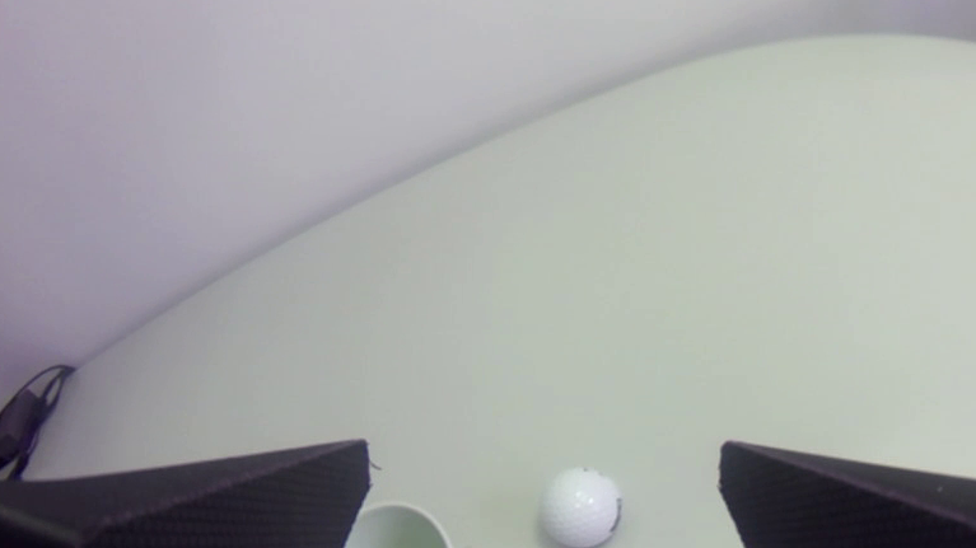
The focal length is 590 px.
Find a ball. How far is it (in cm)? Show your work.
Location: (582, 506)
Endpoints: (541, 509), (620, 509)
Size in the image = 620 − 541 = 79 px
Actual size ≈ 4.0 cm
Distance from the camera = focal length × actual size / size in the image = 590 × 4.0 / 79 = 29.9 cm
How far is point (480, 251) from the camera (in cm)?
50.9
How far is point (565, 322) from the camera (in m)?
0.414
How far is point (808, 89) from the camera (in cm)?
47.9
